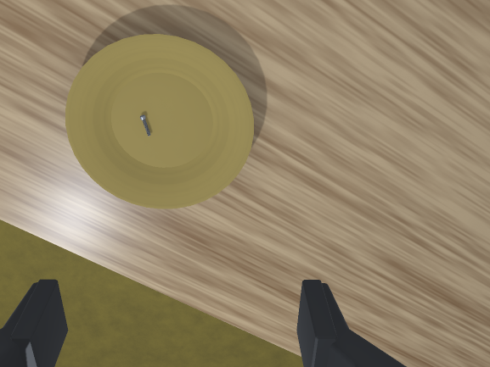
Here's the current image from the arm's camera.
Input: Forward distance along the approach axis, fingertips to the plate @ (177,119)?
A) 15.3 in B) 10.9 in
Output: B
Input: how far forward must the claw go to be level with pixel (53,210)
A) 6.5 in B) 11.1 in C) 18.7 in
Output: B
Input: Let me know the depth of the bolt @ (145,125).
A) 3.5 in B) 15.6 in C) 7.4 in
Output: B
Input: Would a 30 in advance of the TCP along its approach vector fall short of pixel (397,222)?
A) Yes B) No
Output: B
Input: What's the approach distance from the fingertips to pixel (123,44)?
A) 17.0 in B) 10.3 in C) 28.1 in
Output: B
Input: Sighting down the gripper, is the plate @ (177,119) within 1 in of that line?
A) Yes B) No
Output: B
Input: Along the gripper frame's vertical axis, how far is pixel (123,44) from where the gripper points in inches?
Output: up 0.5 in
